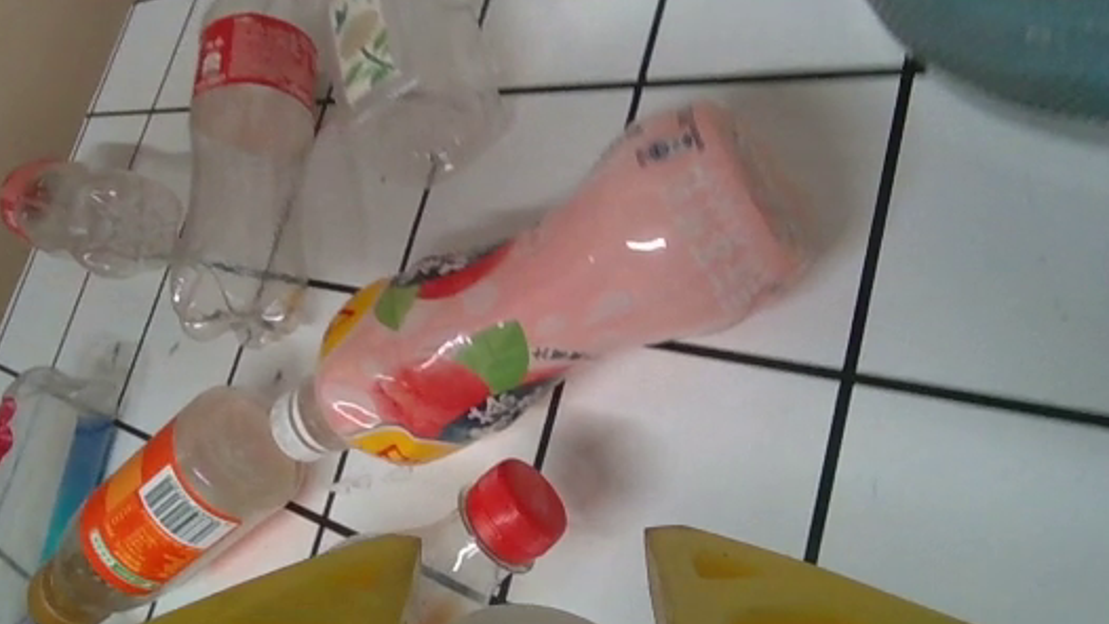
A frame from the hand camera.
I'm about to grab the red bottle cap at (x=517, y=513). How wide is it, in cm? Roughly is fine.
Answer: 3
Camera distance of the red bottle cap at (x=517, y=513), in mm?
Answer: 246
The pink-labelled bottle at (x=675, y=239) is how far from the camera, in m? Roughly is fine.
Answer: 0.22
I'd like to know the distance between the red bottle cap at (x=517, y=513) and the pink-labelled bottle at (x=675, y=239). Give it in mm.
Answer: 94
